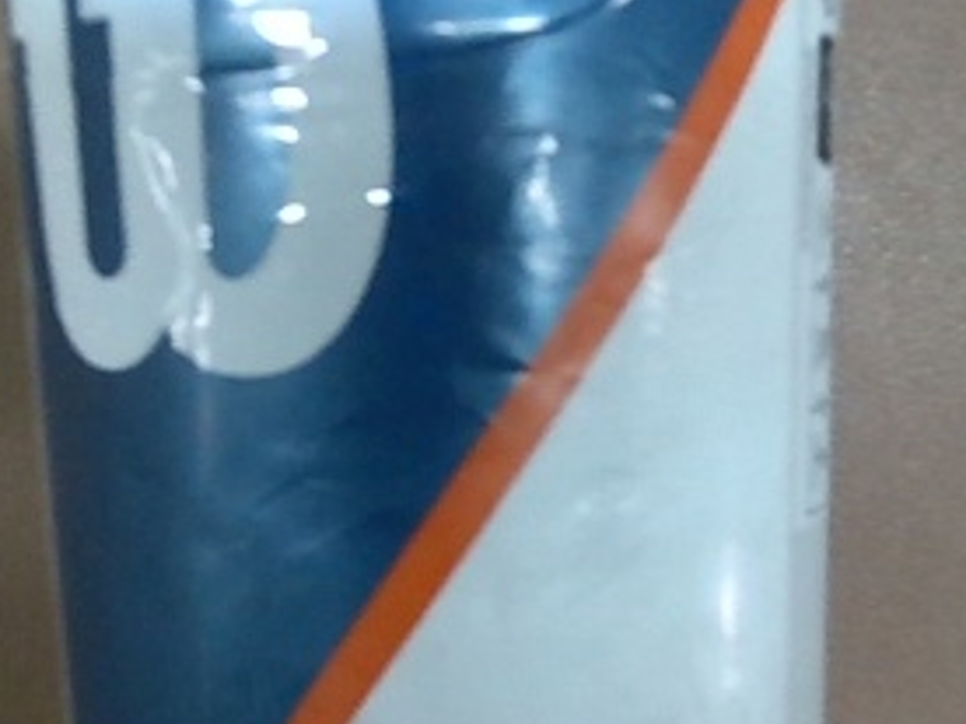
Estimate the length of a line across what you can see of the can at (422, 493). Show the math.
Real size ≈ 6.7 cm
Endpoints: (54, 493), (824, 493)
Size in the image = 824 - 54 = 770 px
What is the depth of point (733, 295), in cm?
10.5
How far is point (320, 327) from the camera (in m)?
0.099
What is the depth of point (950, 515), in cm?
17.5
